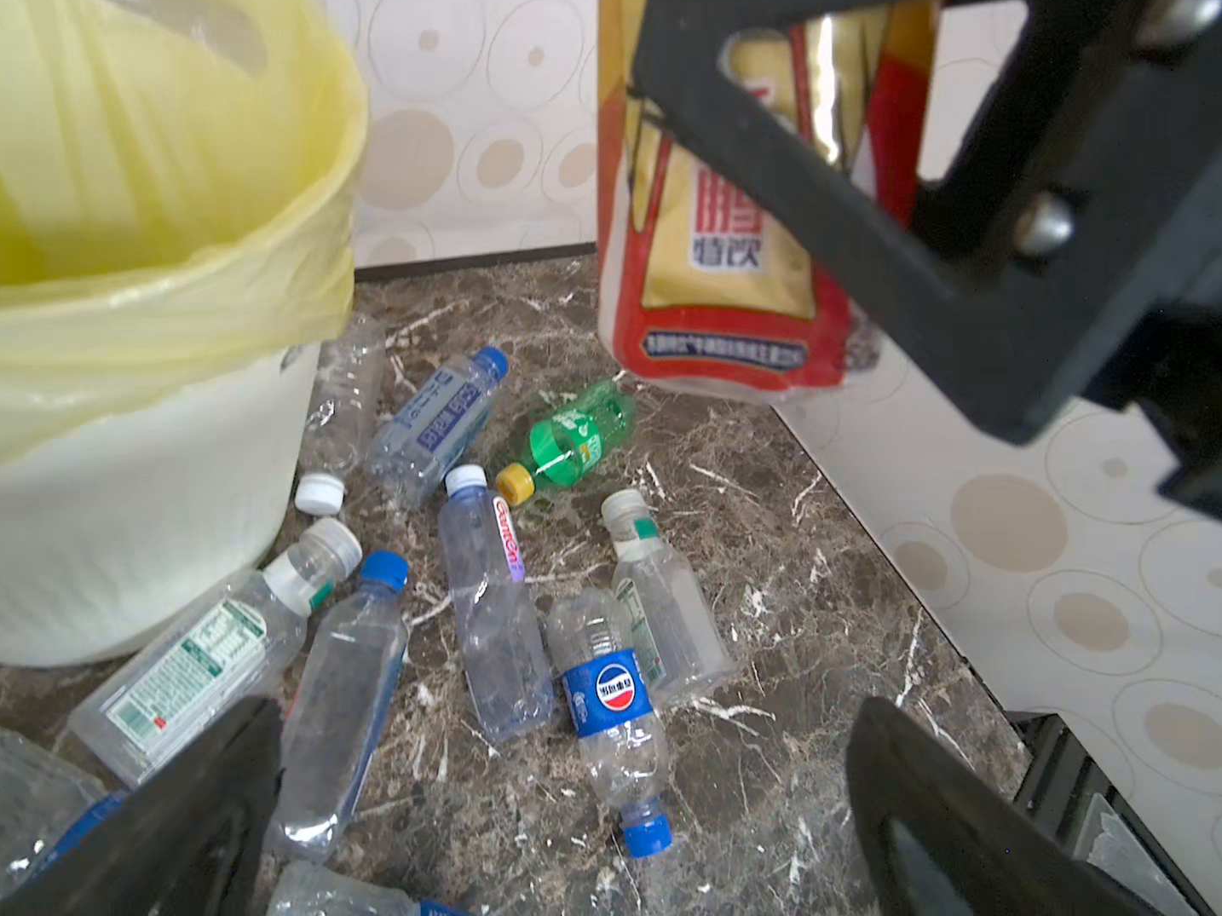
Q1. 30 mm wide hole, the blue-labelled bottle seen at (437, 423) pass or not
A. Yes B. No
A1. B. No

Q2. Say the depth of the green bottle seen at (567, 441).
A. 2326 mm B. 229 mm C. 496 mm D. 1074 mm
A2. C. 496 mm

Q3. The blue-labelled bottle seen at (437, 423) — how long is it?
A. 77 mm B. 159 mm
A3. B. 159 mm

